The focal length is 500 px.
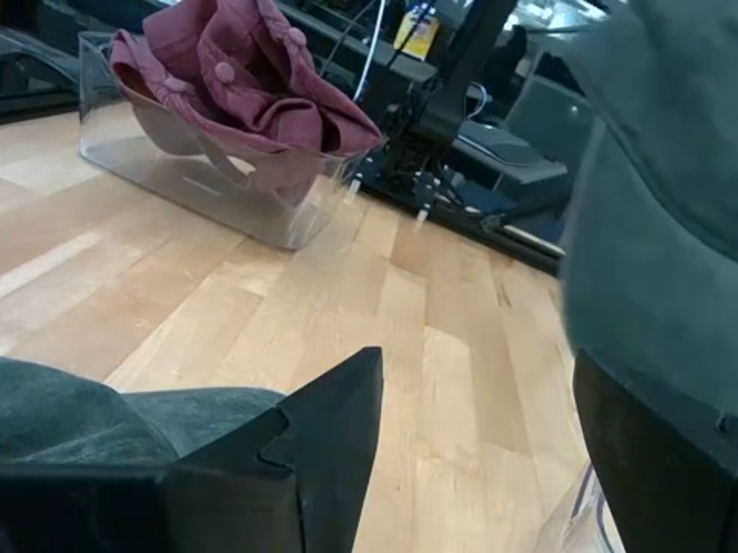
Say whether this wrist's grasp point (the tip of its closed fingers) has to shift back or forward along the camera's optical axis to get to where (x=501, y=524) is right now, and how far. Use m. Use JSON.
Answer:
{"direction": "forward", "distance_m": 0.201}

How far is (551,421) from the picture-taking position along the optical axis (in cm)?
42.9

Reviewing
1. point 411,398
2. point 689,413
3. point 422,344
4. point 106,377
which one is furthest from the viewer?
point 422,344

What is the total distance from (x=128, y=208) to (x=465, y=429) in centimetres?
35.5

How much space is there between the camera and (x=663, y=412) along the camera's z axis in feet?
0.224

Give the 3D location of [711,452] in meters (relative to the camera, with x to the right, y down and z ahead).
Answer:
(0.043, 0.022, 0.057)

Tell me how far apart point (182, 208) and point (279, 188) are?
105 mm

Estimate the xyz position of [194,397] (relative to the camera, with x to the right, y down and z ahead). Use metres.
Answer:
(-0.091, 0.064, 0.271)

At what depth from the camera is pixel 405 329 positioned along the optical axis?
1.548ft

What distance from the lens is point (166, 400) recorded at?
0.864 feet

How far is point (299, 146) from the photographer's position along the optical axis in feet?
1.421

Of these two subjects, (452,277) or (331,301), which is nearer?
(331,301)

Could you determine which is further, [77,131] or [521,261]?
[521,261]

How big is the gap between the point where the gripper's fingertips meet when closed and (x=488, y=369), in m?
0.375

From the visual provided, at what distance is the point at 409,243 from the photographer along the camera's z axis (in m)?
0.667

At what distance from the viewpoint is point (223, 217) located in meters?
0.507

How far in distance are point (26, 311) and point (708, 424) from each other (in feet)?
1.202

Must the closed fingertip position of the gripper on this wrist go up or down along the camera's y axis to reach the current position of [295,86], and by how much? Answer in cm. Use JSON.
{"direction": "up", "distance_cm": 18.9}

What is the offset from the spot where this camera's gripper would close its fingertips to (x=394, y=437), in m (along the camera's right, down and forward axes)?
(-0.004, 0.091, 0.236)

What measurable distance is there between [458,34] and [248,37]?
0.315 meters

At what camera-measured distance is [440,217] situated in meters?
0.774

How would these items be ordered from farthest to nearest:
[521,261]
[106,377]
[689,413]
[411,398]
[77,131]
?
[521,261] → [77,131] → [411,398] → [106,377] → [689,413]

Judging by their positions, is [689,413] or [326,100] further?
[326,100]

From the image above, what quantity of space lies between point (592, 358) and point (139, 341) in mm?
311

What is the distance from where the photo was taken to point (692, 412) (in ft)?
0.223

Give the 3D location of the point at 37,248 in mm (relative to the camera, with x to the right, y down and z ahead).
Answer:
(-235, -20, 380)

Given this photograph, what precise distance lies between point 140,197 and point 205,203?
0.058 meters
